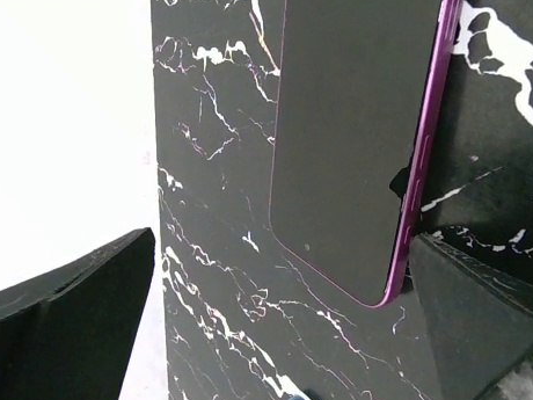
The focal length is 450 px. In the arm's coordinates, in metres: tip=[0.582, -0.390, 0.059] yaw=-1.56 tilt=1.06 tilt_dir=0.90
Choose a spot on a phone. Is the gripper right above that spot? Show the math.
Phone: at (360, 94)
Spot straight below the gripper: (352, 218)
Offset right in the image ≈ 0.000 m
Offset up in the image ≈ 0.045 m
Image right, in the arm's axes = (cos(yaw), sin(yaw)) = (cos(-1.56), sin(-1.56)) = (0.011, -1.000)
Image up, in the arm's axes = (-sin(yaw), cos(yaw)) = (1.000, 0.011)
Move = offset right × image right + offset up × image up = 0.000 × (0.011, -1.000) + 0.045 × (1.000, 0.011) = (0.045, 0.000) m
New position = tip + move = (0.582, -0.390) + (0.045, 0.000) = (0.627, -0.390) m
Length of the move = √(0.045² + 0.000²) = 0.045 m
Lined up (within 0.02 m)? 0.045 ≥ 0.02, so no
